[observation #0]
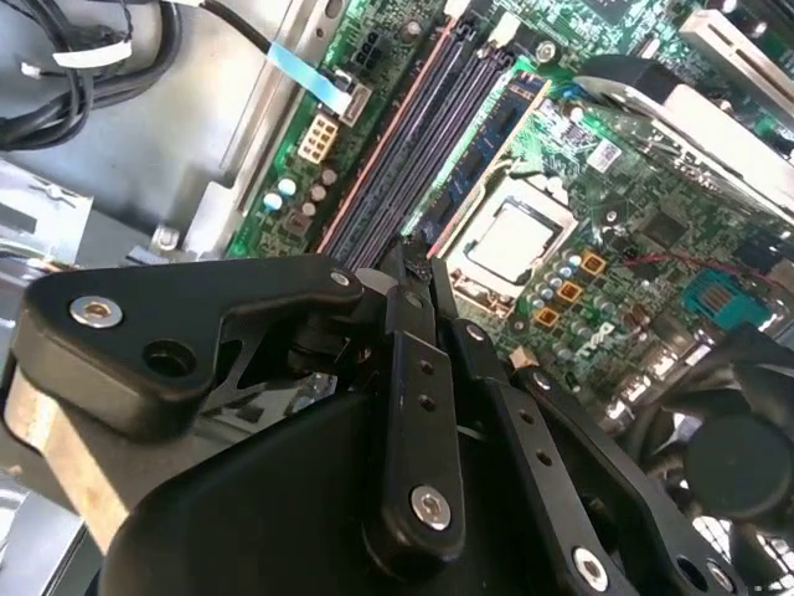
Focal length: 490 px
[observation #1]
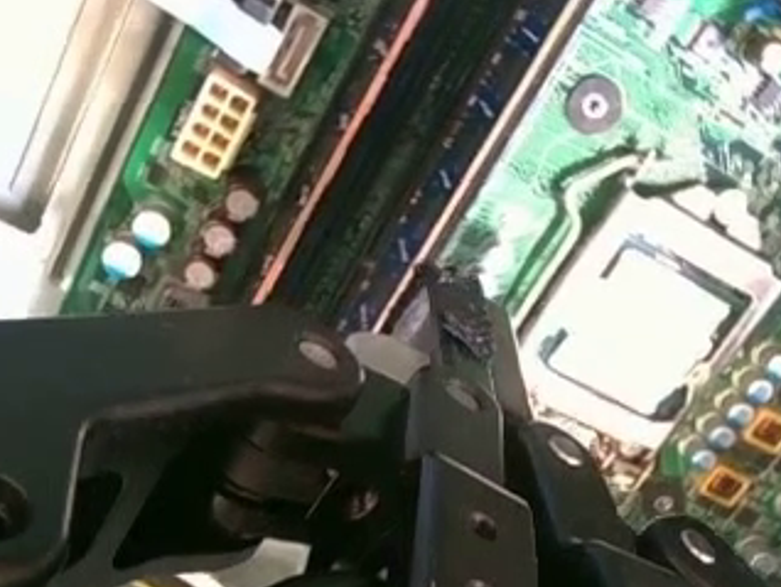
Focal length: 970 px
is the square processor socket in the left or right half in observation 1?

right

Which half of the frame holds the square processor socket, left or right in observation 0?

right

